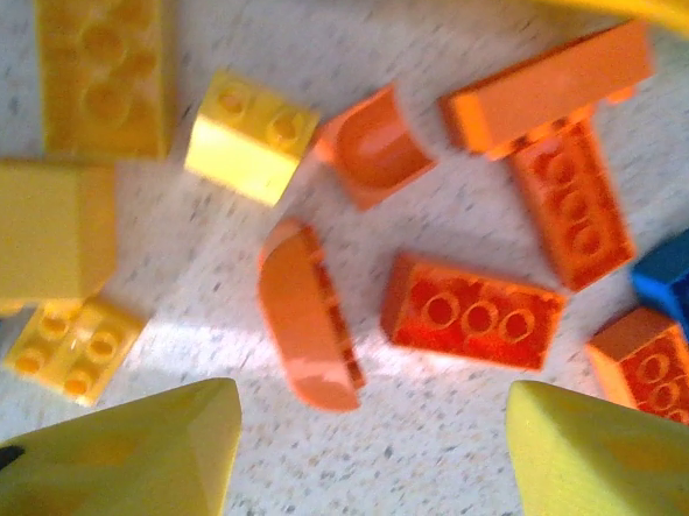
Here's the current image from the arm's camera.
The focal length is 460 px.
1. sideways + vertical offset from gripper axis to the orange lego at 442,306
right by 25 mm / down by 25 mm
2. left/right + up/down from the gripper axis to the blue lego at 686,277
right by 128 mm / down by 26 mm
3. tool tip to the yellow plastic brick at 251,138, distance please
80 mm
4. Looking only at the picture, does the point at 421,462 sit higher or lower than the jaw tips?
lower
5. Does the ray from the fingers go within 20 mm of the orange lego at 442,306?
nope
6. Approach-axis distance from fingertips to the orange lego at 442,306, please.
69 mm
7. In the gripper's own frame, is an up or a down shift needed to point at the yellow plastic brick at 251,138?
up
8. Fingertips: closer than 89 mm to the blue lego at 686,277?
nope
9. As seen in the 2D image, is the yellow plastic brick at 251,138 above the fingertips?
yep
